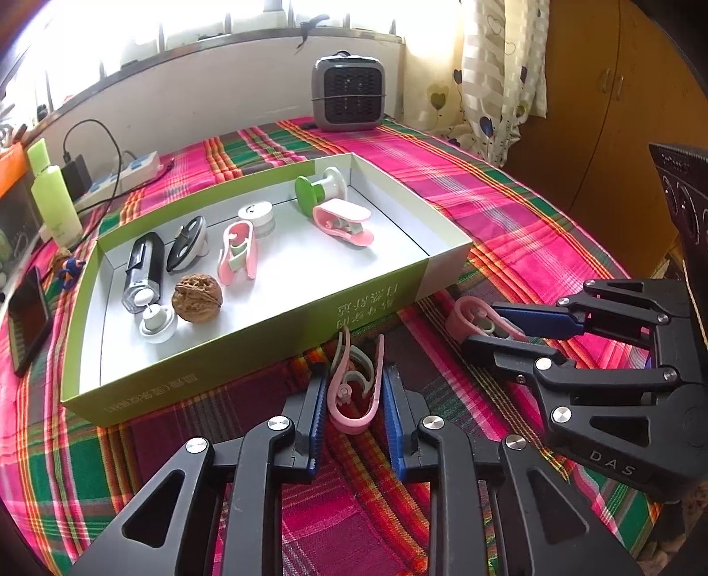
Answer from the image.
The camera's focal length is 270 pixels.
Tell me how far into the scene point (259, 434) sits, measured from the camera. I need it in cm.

7.1 centimetres

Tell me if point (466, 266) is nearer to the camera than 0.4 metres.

Yes

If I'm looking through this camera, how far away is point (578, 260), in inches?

7.8 inches

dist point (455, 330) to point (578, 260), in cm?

18.7 centimetres

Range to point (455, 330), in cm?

13.6 centimetres

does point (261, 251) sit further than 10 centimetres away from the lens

Yes

